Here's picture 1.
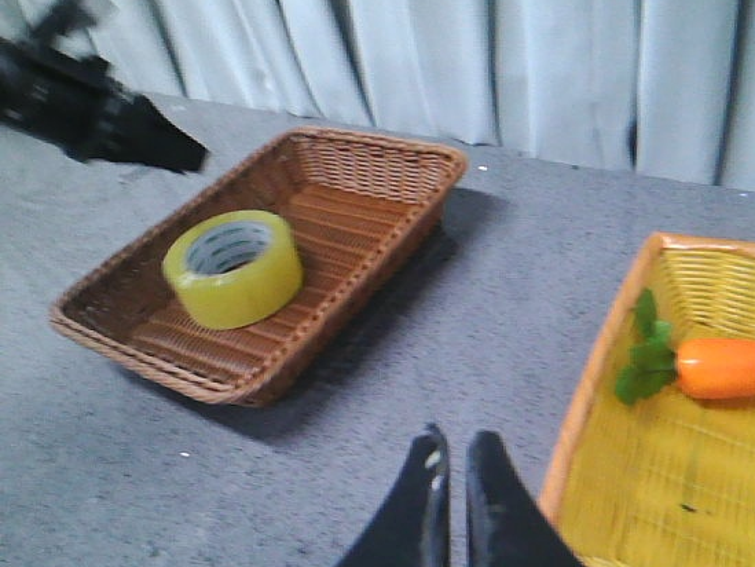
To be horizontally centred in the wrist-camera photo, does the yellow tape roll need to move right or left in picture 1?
right
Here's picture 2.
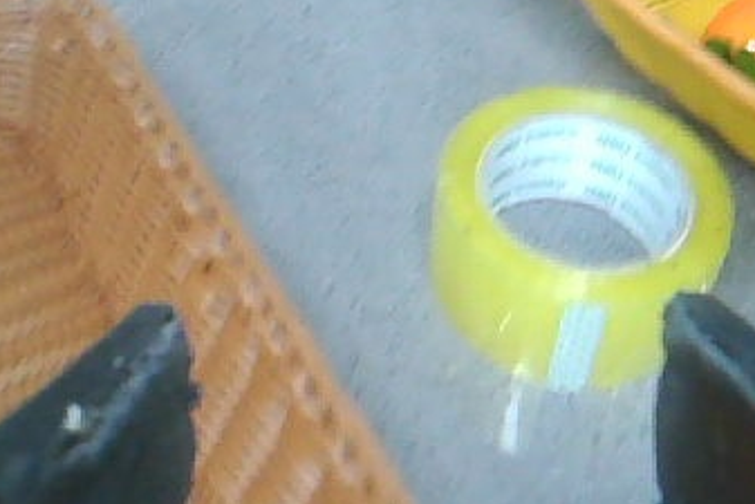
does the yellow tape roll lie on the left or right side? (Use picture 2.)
right
